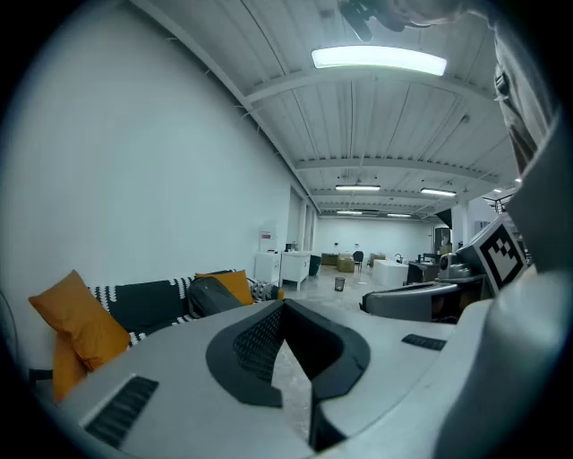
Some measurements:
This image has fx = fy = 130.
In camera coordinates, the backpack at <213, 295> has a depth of 0.9 meters.
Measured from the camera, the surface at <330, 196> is 4.9 meters away.
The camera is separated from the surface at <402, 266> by 2.9 meters.
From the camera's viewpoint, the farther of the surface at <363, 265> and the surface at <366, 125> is the surface at <363, 265>.
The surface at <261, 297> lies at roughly 1.3 meters from the camera.
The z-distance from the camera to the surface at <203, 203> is 1.2 meters.
